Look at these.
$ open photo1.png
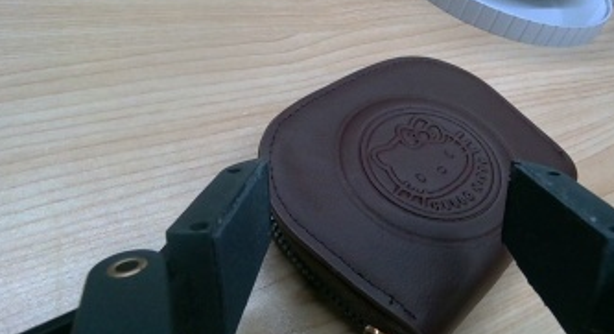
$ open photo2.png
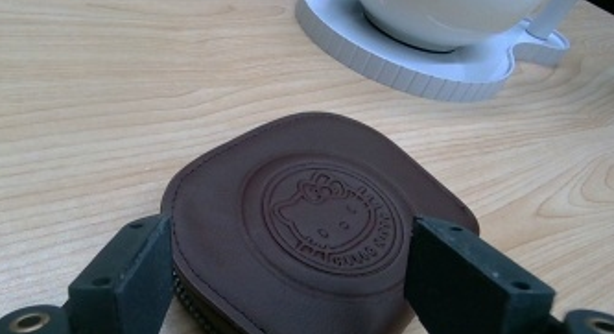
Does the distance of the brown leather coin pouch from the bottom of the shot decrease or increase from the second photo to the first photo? increase
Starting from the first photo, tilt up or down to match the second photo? up
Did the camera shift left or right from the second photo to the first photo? left
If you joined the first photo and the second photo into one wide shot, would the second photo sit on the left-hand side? no
